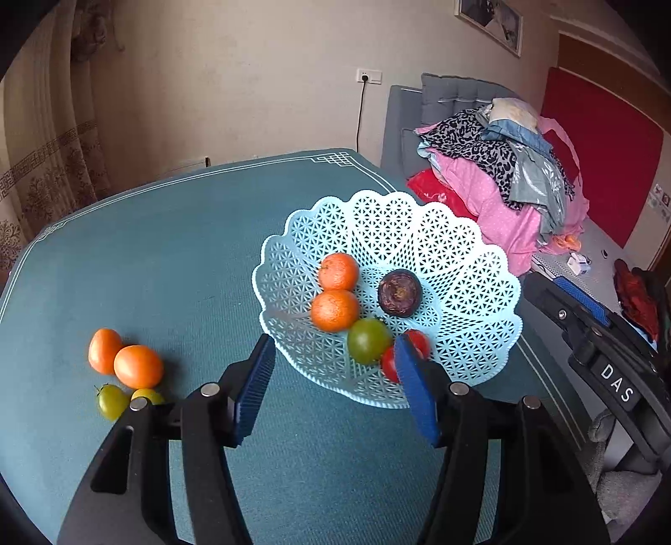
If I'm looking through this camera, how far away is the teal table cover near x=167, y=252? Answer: roughly 27.0 centimetres
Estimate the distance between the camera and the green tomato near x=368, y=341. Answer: roughly 17.6 centimetres
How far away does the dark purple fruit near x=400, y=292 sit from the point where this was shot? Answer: roughly 21.2 centimetres
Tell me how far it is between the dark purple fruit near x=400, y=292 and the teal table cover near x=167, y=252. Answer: roughly 27.0 centimetres
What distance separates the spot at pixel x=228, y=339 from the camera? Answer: roughly 20.4 centimetres
